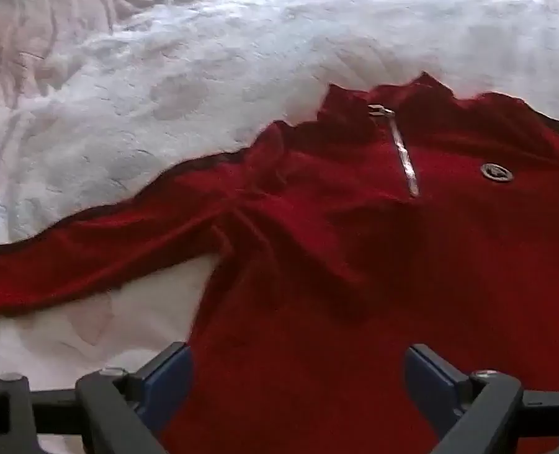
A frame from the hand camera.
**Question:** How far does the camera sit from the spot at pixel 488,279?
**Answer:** 341 mm

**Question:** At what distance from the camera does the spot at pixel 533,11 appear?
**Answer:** 785 mm

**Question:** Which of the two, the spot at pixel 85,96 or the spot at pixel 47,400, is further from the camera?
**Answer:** the spot at pixel 85,96

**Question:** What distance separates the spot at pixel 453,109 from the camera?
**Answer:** 504 mm

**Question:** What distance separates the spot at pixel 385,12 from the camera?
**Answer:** 805 mm

